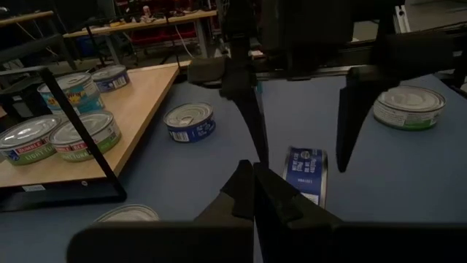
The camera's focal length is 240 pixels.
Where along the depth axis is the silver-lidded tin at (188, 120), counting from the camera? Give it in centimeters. 39.3 centimeters
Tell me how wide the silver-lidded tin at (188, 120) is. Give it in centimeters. 7.5 centimeters
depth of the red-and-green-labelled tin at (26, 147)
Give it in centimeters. 31.4 centimeters
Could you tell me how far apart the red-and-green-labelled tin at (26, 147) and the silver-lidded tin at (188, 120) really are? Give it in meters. 0.222 meters
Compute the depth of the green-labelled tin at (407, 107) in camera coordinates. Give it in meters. 0.330 meters
